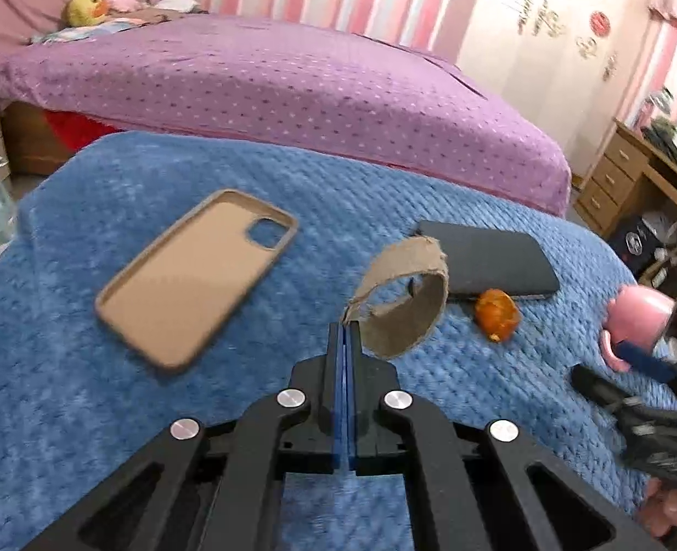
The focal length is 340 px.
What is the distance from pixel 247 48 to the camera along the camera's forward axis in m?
0.848

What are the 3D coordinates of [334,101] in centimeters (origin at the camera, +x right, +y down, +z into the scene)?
(-1.1, -42.1, 75.0)

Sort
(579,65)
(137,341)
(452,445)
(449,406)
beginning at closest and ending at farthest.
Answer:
1. (452,445)
2. (137,341)
3. (449,406)
4. (579,65)

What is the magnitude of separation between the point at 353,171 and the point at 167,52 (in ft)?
2.706

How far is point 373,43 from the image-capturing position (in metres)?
1.666

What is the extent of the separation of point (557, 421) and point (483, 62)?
229.6 centimetres

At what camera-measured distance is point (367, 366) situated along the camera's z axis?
10.0 cm

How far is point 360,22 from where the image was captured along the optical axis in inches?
81.09

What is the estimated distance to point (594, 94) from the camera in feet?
5.848

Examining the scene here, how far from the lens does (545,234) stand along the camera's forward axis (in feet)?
1.140

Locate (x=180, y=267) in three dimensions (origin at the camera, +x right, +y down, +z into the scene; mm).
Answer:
(-102, -4, 203)

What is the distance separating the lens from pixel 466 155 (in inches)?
33.29

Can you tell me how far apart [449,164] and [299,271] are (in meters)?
0.774

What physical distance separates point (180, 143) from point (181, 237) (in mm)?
139

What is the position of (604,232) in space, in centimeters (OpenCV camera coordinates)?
(169.1, -23.6, 166.0)

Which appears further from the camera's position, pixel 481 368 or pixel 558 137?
pixel 558 137

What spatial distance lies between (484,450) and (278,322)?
152mm

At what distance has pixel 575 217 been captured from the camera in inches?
71.64

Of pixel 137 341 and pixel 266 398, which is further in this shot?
pixel 137 341

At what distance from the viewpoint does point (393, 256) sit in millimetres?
126

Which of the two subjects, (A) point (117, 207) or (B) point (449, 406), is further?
(A) point (117, 207)

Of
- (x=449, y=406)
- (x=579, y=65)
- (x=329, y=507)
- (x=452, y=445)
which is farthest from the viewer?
(x=579, y=65)

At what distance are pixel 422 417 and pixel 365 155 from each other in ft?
2.784
